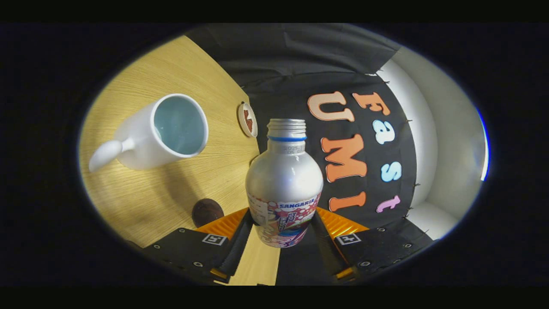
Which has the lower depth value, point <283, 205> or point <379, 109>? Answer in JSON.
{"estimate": "point <283, 205>"}
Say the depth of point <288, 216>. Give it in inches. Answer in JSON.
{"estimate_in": 4.1}
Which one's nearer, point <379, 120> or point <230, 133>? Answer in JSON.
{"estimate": "point <230, 133>"}
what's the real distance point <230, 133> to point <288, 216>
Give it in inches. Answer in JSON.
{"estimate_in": 16.8}
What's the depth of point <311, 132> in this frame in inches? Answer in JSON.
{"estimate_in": 30.7}
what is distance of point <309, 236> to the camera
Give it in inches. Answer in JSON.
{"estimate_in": 31.0}
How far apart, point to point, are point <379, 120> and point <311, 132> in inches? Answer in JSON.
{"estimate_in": 20.4}
